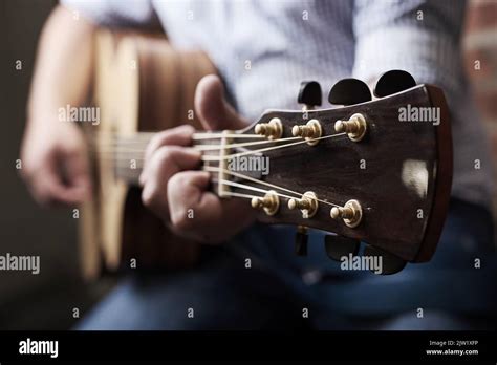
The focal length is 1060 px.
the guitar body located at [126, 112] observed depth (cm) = 170
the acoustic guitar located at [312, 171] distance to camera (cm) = 137
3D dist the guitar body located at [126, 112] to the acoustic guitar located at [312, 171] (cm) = 45
